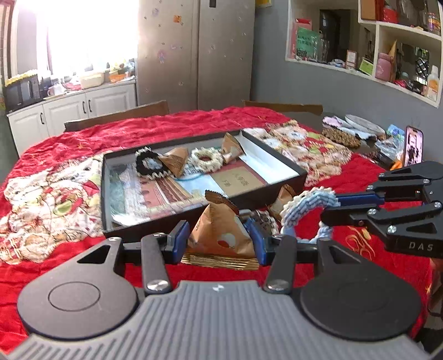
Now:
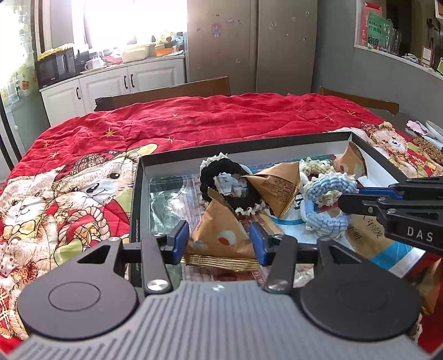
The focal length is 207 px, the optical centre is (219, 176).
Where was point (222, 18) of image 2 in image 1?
[167, 46]
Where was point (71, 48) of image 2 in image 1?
[36, 75]
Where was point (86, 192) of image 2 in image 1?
[70, 179]
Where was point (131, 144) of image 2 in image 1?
[96, 152]
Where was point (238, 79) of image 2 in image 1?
[182, 99]
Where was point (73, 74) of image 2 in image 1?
[37, 99]
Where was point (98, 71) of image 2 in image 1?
[59, 97]
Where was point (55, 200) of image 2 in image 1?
[50, 186]
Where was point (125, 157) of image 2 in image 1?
[93, 159]
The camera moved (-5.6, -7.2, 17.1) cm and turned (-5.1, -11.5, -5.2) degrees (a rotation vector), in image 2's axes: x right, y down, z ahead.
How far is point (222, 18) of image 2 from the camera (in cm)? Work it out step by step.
Match in image 1: (167, 46)
Lens distortion: too large to triangulate
Depth by eye ≈ 98.8 cm
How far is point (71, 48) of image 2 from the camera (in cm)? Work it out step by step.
Match in image 1: (36, 75)
Lens distortion: too large to triangulate
Depth by eye ≈ 110.9 cm
